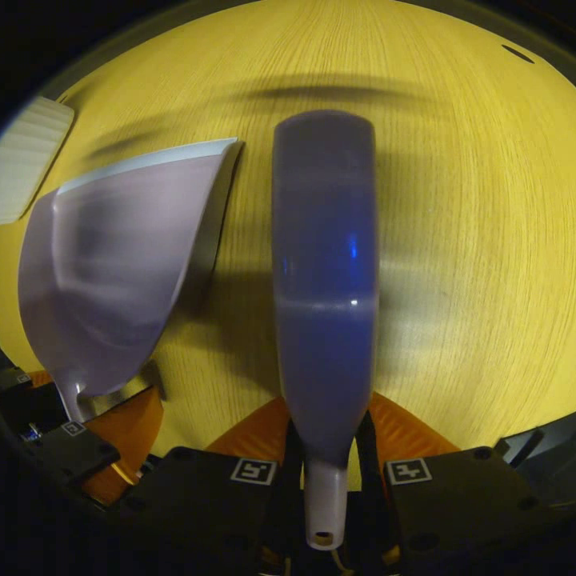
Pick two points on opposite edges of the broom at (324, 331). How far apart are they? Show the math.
Actual size ≈ 3.5 cm
Endpoints: (276, 331), (374, 331)
Size in the image = 374 - 276 = 98 px
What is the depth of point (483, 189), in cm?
12.0
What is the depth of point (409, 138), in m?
0.115
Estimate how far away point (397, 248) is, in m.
0.129
